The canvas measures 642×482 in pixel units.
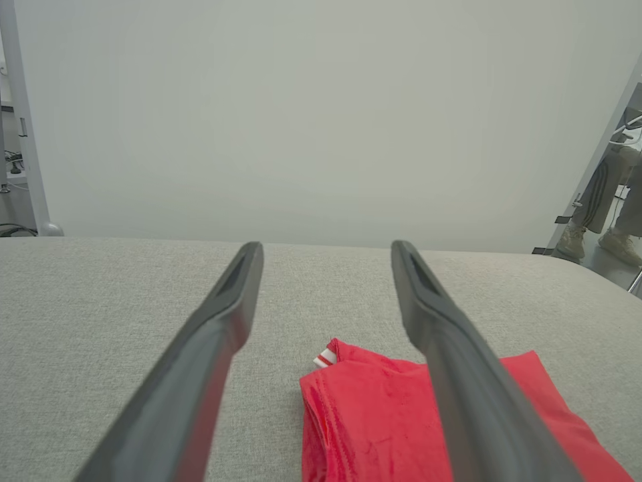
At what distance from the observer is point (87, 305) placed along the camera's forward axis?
12.21 inches

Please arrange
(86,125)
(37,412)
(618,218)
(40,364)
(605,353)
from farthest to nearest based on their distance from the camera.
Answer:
1. (618,218)
2. (86,125)
3. (605,353)
4. (40,364)
5. (37,412)

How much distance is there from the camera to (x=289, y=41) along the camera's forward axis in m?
0.56

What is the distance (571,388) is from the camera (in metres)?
0.32

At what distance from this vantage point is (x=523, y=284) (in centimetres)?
49.9

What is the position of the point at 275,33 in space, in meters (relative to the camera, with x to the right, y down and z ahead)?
(-0.078, -0.360, 0.548)

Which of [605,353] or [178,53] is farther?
[178,53]

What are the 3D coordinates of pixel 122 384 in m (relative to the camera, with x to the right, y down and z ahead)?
(-0.152, 0.110, 0.246)

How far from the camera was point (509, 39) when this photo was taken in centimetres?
60.2

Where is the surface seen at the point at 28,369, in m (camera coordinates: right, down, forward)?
(-0.227, 0.100, 0.242)

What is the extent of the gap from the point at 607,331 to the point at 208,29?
0.75 metres

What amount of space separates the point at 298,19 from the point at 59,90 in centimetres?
44.2

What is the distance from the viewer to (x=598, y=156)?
2.467 ft

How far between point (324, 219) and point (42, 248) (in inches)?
19.58

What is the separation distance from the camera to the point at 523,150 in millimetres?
719

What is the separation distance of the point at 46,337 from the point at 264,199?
1.546ft

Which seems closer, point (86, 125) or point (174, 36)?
point (174, 36)

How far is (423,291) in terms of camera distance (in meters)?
0.09

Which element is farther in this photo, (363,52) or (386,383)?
(363,52)

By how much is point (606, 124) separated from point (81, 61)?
42.24 inches

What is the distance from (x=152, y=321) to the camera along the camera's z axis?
0.30 meters

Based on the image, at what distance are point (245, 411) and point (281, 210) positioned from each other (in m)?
0.51

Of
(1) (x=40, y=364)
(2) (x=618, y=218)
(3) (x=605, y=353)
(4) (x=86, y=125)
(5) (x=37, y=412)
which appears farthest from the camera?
(2) (x=618, y=218)
